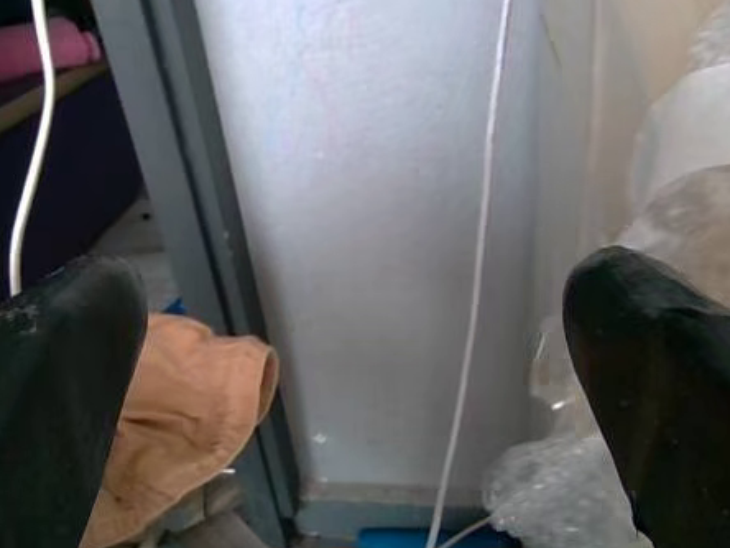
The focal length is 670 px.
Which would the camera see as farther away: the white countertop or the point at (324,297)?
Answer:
not in frame
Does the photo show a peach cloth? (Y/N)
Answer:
Y
